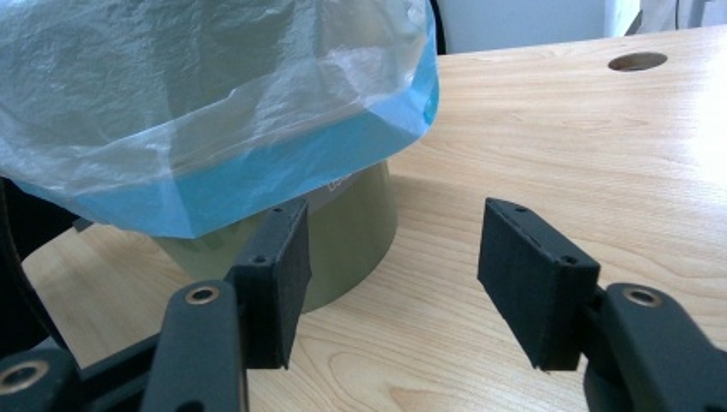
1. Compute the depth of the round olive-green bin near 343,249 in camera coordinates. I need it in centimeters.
23.4 cm
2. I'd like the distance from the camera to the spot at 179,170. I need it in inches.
6.3 in
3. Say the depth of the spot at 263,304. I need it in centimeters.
7.5 cm
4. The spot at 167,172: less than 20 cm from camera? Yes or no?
Yes
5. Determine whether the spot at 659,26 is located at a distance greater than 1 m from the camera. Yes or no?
Yes
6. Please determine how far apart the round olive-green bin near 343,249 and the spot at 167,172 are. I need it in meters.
0.112 m
